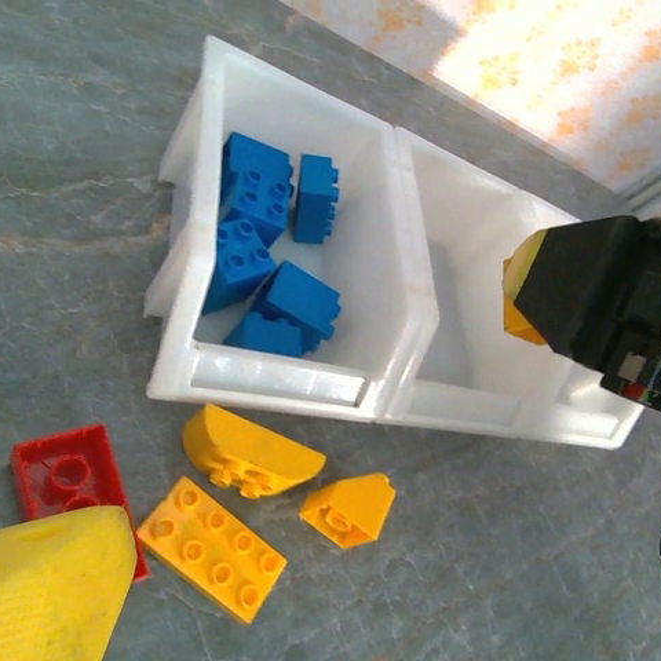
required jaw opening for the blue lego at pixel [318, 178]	1 inch.
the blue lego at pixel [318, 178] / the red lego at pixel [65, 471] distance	8 inches.
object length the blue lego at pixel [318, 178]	2 inches.
